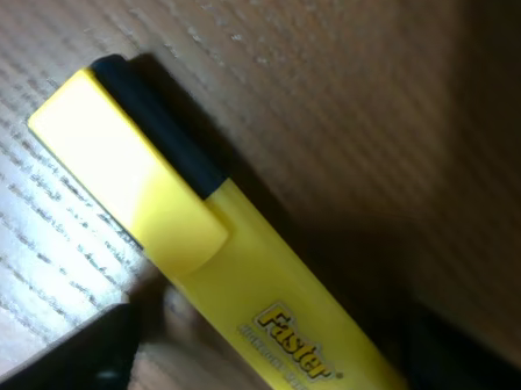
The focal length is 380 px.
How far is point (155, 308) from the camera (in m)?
0.097
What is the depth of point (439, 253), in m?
0.093
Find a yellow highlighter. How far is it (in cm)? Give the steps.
Pixel: (208, 239)
Edge pixels: (182, 292), (265, 219)
Size in the image = sqrt((265 - 182)^2 + (292 - 219)^2) = 111 px
True size ≈ 2.2 cm
Depth = focal length * true size / size in the image = 380 * 2.2 / 111 = 7.5 cm
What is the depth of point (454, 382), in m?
0.068
